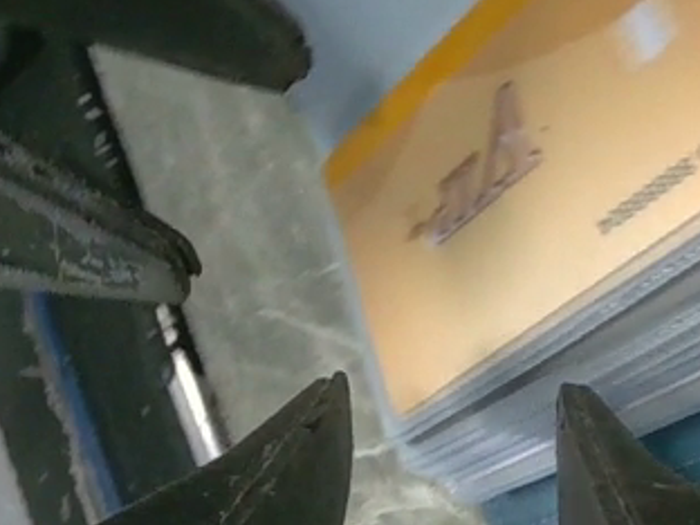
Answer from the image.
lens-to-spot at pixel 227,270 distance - 0.253 metres
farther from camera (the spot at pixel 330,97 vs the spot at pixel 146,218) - The spot at pixel 330,97
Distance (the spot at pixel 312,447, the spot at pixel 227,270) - 0.141 metres
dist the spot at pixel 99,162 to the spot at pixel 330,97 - 0.097 metres
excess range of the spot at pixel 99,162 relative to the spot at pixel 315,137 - 0.065 metres
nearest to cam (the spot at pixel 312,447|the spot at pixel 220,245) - The spot at pixel 312,447
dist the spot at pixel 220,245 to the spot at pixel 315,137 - 0.047 metres
